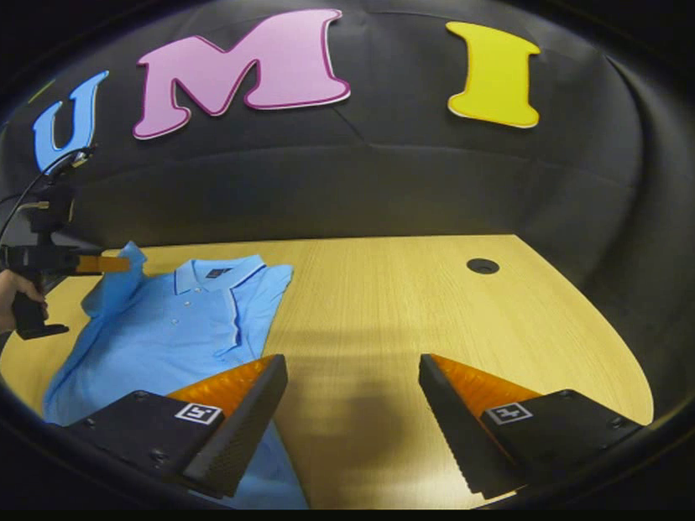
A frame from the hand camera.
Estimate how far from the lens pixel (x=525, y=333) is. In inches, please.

Roughly 9.5 inches

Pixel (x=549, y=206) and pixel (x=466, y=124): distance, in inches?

Roughly 11.0 inches

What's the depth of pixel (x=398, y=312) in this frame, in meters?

Roughly 0.307 meters

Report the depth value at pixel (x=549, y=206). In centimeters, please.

Roughly 39.0 centimeters

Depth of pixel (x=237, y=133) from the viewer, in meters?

Roughly 0.329 meters

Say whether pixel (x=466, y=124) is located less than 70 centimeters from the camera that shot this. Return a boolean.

True

